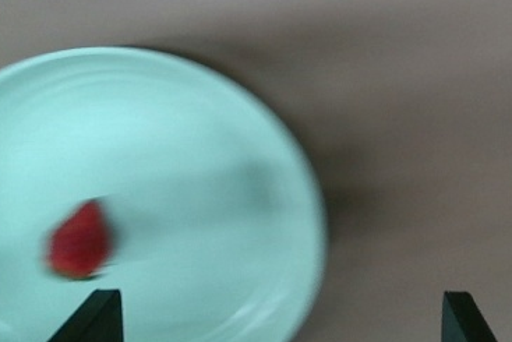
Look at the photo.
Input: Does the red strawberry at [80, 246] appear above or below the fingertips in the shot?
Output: above
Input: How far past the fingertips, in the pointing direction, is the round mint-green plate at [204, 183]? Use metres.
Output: 0.118 metres
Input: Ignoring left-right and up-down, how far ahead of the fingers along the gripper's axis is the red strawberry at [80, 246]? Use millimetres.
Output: 95 millimetres
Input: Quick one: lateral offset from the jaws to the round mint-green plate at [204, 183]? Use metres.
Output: left: 0.049 metres
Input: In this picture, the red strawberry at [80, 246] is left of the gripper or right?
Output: left
